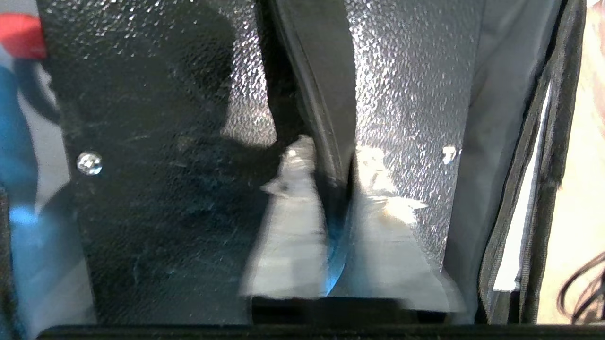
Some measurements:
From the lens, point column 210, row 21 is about 12 centimeters away.
